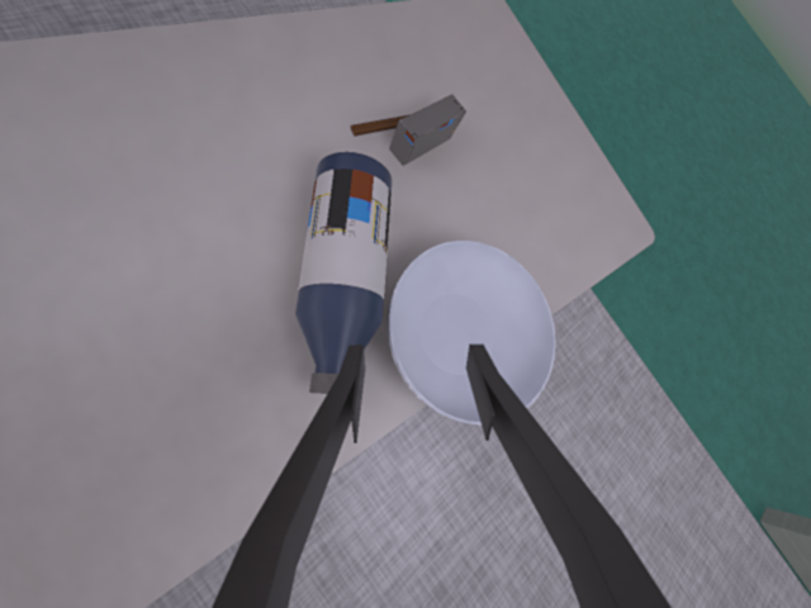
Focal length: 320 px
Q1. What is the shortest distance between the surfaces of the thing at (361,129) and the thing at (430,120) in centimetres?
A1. 0.9

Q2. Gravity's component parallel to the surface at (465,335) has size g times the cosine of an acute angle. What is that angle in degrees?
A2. 90

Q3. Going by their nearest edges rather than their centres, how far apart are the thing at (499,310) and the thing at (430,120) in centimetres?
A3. 10.1

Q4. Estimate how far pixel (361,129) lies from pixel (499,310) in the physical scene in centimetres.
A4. 22.3

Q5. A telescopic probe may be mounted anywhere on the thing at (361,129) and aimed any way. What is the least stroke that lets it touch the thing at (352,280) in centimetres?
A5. 7.0

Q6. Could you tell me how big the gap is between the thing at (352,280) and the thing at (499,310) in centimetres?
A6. 0.5

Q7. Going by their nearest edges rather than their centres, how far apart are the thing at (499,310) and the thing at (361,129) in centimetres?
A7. 14.5

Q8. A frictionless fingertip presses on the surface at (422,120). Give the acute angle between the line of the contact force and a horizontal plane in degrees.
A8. 90

